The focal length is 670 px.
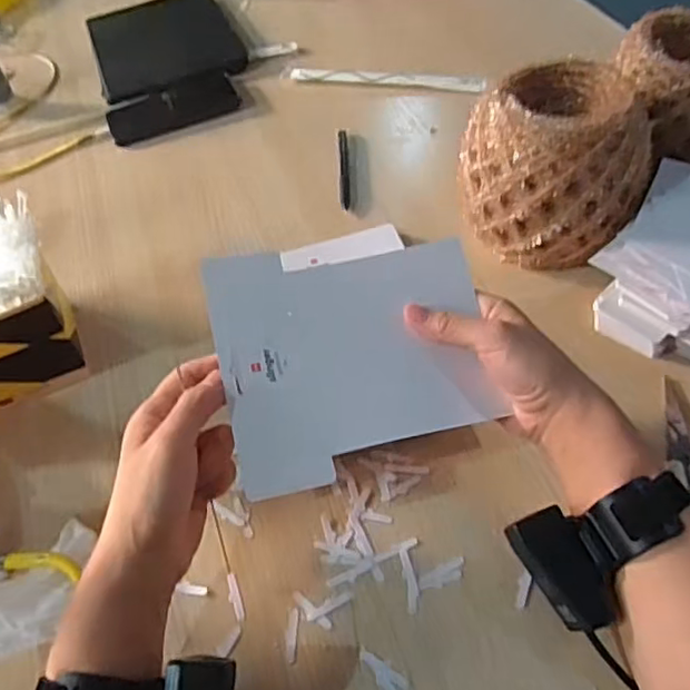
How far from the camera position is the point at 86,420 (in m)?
0.552

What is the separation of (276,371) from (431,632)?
18.8 cm

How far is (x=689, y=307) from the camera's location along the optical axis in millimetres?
490

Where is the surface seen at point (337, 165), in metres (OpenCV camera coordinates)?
(-0.008, -0.194, 0.722)

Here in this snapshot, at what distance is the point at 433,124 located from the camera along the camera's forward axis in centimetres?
75.6

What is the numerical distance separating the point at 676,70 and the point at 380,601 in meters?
0.493

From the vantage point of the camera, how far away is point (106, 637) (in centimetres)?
34.5

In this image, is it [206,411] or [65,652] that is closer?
[65,652]

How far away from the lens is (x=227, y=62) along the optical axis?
34.74 inches

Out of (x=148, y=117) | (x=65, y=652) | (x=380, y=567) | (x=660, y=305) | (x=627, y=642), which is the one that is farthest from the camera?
(x=148, y=117)

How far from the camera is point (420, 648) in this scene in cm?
40.7

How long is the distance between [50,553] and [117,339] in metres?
0.207

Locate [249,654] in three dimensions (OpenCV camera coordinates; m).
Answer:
(-0.059, 0.191, 0.412)

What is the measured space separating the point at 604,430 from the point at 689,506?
6.1 centimetres

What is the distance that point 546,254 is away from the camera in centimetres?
57.2

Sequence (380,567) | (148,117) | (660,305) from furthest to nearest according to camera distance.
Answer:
(148,117)
(660,305)
(380,567)

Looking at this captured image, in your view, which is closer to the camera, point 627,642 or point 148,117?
point 627,642

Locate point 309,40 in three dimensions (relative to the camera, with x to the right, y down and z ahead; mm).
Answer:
(-48, -418, 919)

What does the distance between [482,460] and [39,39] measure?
37.09 inches

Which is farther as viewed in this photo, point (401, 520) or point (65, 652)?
point (401, 520)

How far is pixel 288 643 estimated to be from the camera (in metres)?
0.415

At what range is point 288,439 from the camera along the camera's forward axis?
40.9cm

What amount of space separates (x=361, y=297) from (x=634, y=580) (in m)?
0.237
